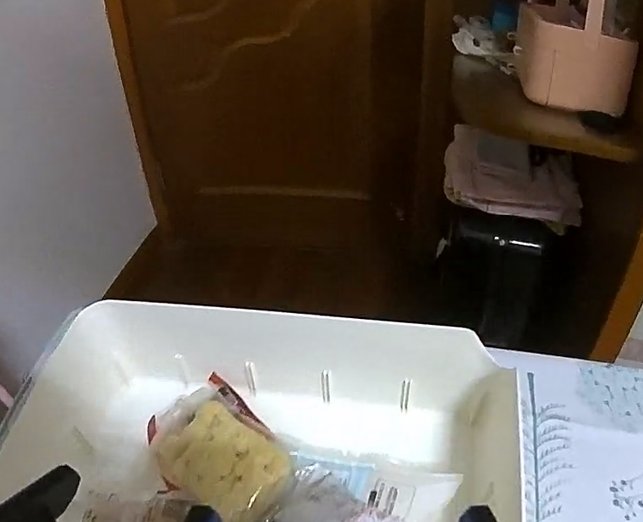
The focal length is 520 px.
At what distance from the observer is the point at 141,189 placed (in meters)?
1.623

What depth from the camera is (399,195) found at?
151.2 cm

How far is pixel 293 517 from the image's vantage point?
9.97 inches

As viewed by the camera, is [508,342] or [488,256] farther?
[508,342]

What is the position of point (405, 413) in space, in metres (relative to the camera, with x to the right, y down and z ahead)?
(0.064, 0.114, 0.376)

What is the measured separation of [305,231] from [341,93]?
1.565ft

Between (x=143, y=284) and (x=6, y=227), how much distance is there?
598mm

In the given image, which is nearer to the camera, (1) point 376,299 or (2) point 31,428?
(2) point 31,428

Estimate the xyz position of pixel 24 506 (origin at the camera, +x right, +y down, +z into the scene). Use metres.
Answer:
(-0.082, 0.061, 0.111)

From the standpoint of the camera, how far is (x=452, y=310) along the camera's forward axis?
3.915 ft

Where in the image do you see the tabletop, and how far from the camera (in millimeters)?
(634, 477), 316 millimeters

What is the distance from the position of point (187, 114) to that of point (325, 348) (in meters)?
1.303

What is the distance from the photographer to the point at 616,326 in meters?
0.800

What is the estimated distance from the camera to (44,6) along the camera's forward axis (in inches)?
40.89

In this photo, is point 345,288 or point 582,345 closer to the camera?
point 582,345

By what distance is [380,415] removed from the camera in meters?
0.378

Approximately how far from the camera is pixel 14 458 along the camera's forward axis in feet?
0.907

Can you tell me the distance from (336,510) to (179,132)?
57.78 inches
